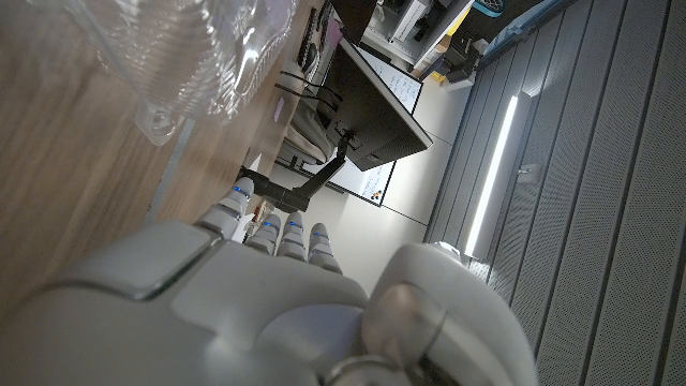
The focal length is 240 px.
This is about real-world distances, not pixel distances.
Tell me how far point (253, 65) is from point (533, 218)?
187.2 cm

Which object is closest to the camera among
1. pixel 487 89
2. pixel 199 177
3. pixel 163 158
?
pixel 163 158

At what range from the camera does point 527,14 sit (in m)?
2.061

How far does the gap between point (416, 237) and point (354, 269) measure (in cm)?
70.8

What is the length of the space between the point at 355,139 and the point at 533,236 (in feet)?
4.313

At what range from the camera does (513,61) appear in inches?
87.24

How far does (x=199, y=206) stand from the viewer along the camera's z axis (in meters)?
0.359

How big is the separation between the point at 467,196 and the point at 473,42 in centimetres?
140.5

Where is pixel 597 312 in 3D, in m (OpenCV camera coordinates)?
(1.157, 0.469, 1.061)

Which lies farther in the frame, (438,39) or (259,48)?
(438,39)

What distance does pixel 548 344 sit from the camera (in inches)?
46.49

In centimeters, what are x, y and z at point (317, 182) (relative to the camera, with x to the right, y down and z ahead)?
(-7.4, -5.3, 85.5)

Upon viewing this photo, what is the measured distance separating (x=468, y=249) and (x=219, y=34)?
1975mm

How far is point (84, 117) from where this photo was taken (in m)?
0.137

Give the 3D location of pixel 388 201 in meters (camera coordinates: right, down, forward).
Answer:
(0.499, 0.021, 2.360)

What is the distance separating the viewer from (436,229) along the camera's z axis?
90.14 inches

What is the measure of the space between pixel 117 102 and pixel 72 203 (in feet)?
0.214

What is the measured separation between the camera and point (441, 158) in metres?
2.511

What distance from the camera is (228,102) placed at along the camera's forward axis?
0.140 metres

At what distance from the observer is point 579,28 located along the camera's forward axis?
1.709 metres

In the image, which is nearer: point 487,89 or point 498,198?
point 498,198

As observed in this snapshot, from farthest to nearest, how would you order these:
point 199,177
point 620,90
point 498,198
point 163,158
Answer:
point 498,198, point 620,90, point 199,177, point 163,158

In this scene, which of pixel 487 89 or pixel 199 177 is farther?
pixel 487 89
